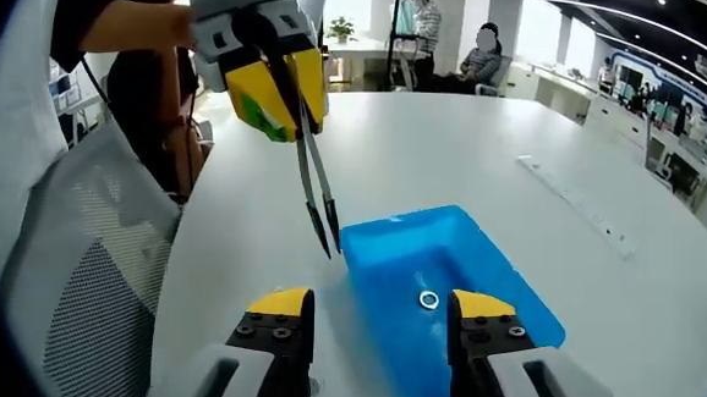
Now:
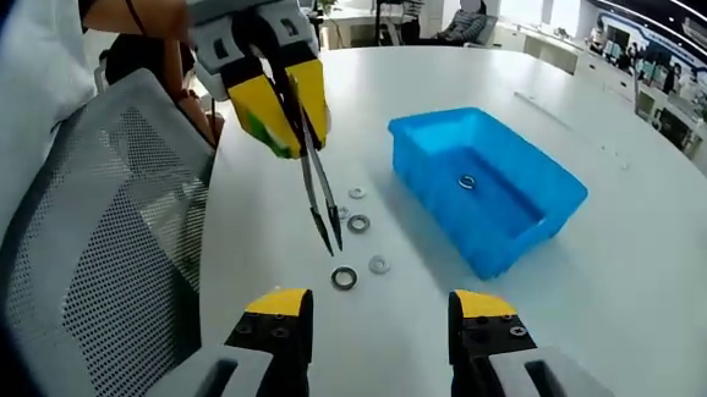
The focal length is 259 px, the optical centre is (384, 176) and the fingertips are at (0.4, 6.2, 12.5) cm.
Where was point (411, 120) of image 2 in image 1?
[369, 227]
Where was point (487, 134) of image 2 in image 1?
[464, 239]
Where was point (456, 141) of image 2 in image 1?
[429, 242]
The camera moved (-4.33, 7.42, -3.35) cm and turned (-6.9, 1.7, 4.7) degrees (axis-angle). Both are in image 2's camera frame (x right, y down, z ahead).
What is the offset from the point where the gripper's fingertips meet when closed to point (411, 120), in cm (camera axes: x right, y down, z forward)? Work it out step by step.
Match in image 1: (369, 227)
Lens distortion: small
Without the rotation = (369, 227) rotated by (6.9, -1.7, -4.7) degrees = (364, 197)
Disparity in y = 197 - 120 = 77 px
Pixels from centre = 197 - 176 = 21 px
Depth = (focal length * move down - pixels from centre * move ahead) / disparity = (259 * 7.42 - 21 * (-3.35)) / 77 = (1921.78 - (-70.35)) / 77 = 1992.13 / 77 = 25.9 cm
Right of the camera: about 2.8 cm
Down from the camera: about -5.7 cm
Offset = (right, down, depth) - fingertips = (2.8, -5.7, 25.9) - (0.4, 6.2, 12.5) = (2.4, -11.9, 13.4) cm
Between the fingers? no
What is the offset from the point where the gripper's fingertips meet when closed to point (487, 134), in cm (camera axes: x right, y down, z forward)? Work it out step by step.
Match in image 1: (464, 239)
Lens distortion: too large to triangulate
Depth: about 27.5 cm
Right of the camera: about 11.7 cm
Down from the camera: about -4.8 cm
Offset = (right, down, depth) - fingertips = (11.7, -4.8, 27.5) - (0.4, 6.2, 12.5) = (11.3, -11.0, 15.0) cm
Between the fingers? no
